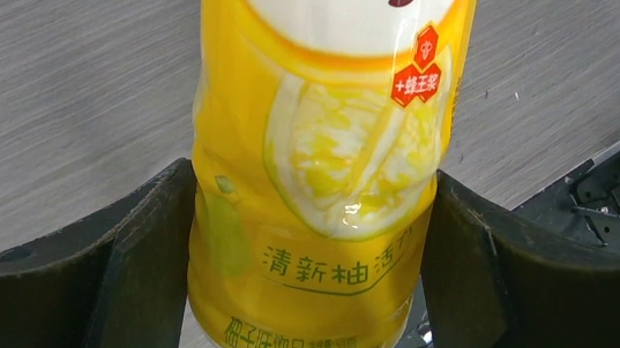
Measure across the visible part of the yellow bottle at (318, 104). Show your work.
Actual size: about 6.0 cm
Edge pixels: (197, 96), (454, 113)
Size in pixels = sqrt((454 - 197)^2 + (113 - 96)^2) = 258 px
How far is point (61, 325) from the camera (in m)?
0.065
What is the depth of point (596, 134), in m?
0.483
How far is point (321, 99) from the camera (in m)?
0.091
